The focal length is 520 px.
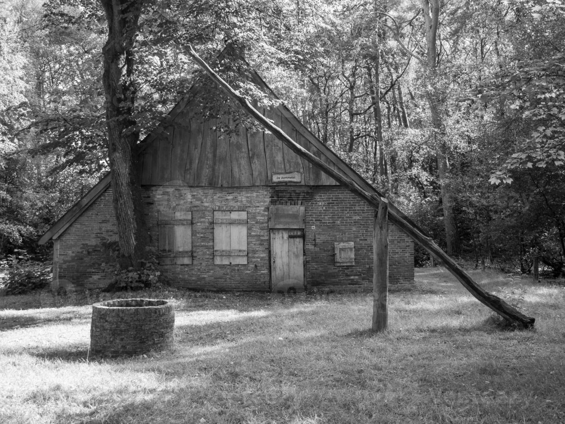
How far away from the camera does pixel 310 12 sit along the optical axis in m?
15.9

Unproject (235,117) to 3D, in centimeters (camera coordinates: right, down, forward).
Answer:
(-126, -253, 1392)

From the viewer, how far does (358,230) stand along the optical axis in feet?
48.2

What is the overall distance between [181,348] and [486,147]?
14043 millimetres

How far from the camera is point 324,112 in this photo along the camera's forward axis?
30.5 meters

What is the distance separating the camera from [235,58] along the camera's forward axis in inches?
548

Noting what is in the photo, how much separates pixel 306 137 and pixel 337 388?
33.4 feet

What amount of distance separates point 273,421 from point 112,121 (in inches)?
435

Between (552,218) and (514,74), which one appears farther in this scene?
(552,218)

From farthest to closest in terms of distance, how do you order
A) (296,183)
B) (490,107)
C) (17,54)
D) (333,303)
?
(17,54) → (296,183) → (333,303) → (490,107)

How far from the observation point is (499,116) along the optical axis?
17828 mm

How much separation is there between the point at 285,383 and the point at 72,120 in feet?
36.7

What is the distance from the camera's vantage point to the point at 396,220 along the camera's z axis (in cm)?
807

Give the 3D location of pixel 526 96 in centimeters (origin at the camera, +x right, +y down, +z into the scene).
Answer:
(396, -187, 840)

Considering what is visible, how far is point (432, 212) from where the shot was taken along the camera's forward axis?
26.0 m

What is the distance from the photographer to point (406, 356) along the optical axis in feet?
21.7

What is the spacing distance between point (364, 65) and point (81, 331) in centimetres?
2388

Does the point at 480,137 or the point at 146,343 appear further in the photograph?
the point at 480,137

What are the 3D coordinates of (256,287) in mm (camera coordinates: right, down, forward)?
(-739, 2160, 14727)

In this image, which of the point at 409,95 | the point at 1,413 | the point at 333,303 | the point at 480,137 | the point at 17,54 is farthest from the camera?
the point at 409,95

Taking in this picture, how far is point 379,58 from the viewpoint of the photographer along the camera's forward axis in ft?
90.8

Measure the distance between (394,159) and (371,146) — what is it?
25.1ft

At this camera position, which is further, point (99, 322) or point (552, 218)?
point (552, 218)
